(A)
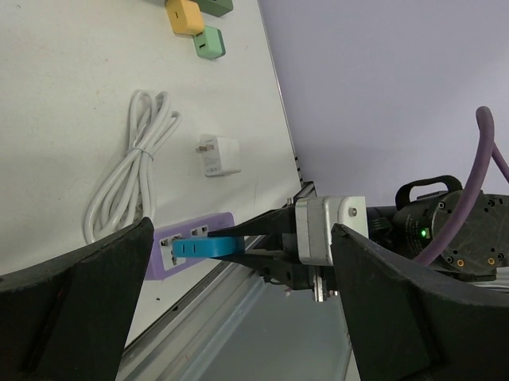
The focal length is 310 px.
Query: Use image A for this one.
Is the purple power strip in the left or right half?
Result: Left.
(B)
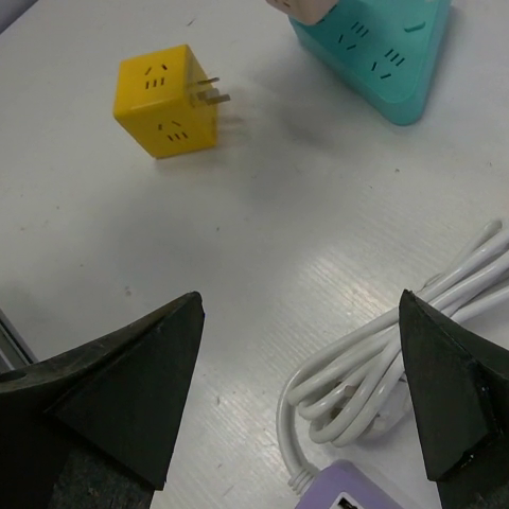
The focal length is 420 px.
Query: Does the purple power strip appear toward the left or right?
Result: Right.
